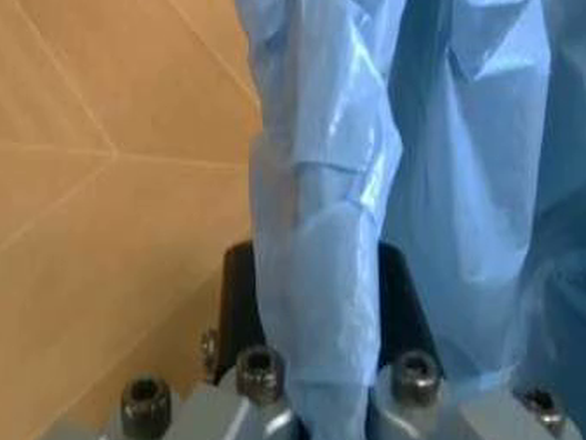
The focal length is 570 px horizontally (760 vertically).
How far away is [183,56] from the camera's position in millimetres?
619

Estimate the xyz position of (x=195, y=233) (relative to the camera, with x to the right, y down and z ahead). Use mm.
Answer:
(-93, 10, 527)

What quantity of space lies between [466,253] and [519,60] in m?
0.045

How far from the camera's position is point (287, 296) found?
0.090 metres

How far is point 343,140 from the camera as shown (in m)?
0.080

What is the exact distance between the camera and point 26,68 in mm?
600

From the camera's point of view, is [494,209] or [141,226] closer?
[494,209]

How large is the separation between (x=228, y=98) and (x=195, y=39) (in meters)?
0.078

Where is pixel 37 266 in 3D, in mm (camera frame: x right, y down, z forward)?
(-237, 33, 503)

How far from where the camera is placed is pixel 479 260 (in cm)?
16.9

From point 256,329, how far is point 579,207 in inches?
5.72

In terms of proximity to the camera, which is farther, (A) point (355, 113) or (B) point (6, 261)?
(B) point (6, 261)

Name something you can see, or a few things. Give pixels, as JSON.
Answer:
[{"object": "liner", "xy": [541, 70]}]

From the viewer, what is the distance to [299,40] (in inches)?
3.27

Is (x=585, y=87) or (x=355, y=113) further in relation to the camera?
(x=585, y=87)

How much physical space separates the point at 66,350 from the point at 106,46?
27.4cm

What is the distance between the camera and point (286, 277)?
0.089 meters

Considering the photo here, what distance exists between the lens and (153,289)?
1.643 feet
